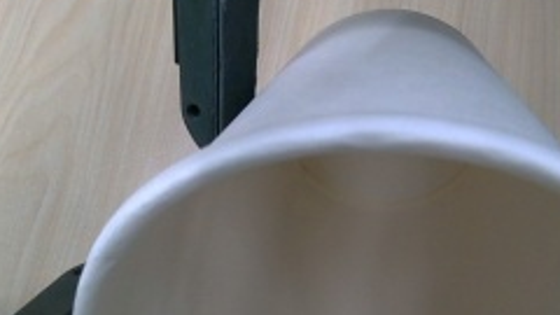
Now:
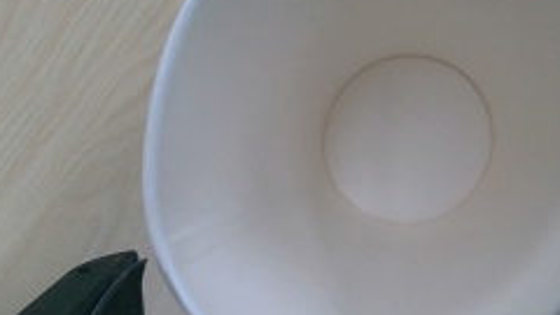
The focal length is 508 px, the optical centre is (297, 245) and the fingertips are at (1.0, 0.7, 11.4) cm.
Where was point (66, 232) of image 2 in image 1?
[13, 193]
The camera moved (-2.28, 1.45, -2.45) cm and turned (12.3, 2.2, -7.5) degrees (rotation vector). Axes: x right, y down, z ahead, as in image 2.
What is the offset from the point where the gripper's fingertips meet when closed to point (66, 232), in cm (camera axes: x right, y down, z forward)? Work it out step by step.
Same point in image 1: (13, 193)
Lens distortion: small
Without the rotation = (13, 193) rotated by (-12.3, -2.2, 7.5) degrees = (-9, 264)
Disparity in x = -9 − 66 = -75 px
Pixels from centre = -9 − 297 = -306 px
Depth = (focal length × move right − pixels from centre × move ahead) / disparity = (508 × (-2.28) − (-306) × (-2.45)) / (-75) = (-1158.24 − 749.7) / (-75) = -1907.94 / (-75) = 25.4 cm
Right of the camera = (x − centre x) × depth / focal length = (66 − 297) × 25.4 / 508 = -11.5 cm
Down from the camera = (y − centre y) × depth / focal length = (232 − 245) × 25.4 / 508 = -0.7 cm
From the fingertips = (right, down, depth) − fingertips = (-11.5, -0.7, 25.4) − (1.0, 0.7, 11.4) = (-12.5, -1.4, 14.0) cm
Is that point where the fingertips would close? no
